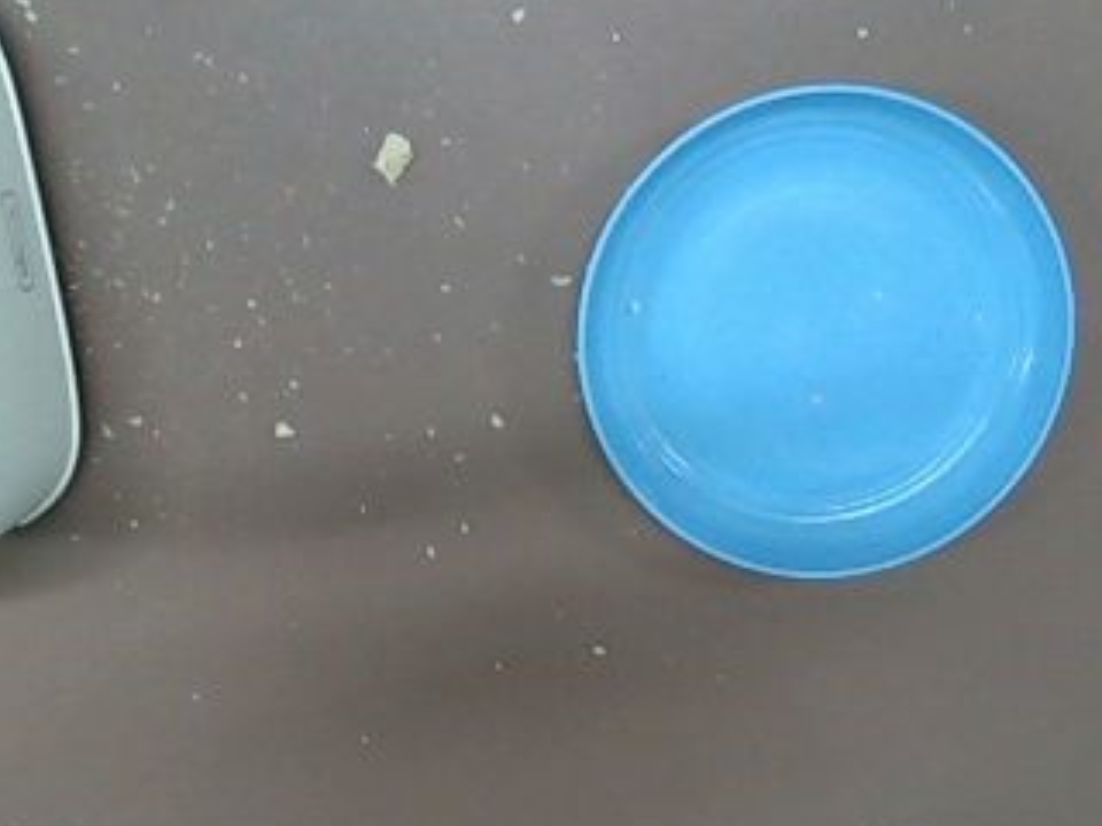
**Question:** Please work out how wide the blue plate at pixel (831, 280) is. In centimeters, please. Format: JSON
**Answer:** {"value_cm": 19.8}

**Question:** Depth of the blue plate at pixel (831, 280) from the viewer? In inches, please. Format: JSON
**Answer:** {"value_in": 21.5}

